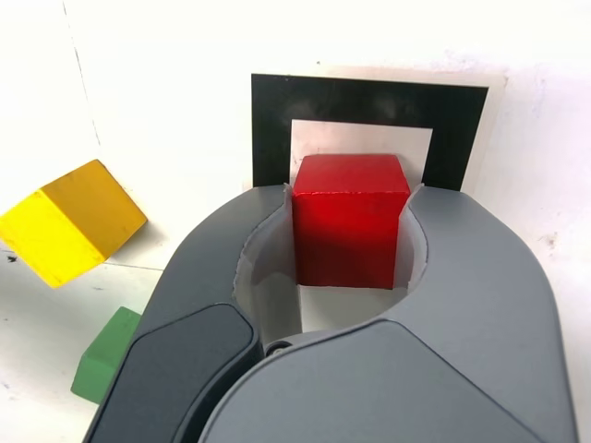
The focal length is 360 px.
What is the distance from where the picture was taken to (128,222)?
0.182 m

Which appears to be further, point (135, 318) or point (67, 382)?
point (67, 382)

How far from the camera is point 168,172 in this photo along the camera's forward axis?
0.591 ft

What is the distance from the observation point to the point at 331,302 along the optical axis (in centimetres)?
20.7

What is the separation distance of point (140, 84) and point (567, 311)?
241 mm

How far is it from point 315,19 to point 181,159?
0.287ft

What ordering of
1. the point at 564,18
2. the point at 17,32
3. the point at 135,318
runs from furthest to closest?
the point at 135,318 > the point at 17,32 > the point at 564,18

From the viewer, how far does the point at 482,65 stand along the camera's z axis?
5.53 inches

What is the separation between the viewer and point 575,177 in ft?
0.511

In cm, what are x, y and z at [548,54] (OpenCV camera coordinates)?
(9.8, -6.4, 13.6)

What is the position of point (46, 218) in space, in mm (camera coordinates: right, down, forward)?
(-106, -2, 154)

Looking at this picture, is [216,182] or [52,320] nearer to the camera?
[216,182]

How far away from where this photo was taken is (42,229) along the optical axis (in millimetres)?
157

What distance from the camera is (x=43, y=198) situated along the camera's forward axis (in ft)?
0.490

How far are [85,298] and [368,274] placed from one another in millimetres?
195

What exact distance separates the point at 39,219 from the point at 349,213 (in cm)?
13.3

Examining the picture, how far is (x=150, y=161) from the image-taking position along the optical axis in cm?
17.8

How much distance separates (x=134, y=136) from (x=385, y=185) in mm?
123

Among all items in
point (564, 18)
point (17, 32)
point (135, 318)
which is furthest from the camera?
point (135, 318)

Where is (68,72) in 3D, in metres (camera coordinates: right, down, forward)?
(-0.102, -0.068, 0.163)

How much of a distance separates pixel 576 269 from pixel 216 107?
19.1 cm

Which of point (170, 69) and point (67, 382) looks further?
point (67, 382)

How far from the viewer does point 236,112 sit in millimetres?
162
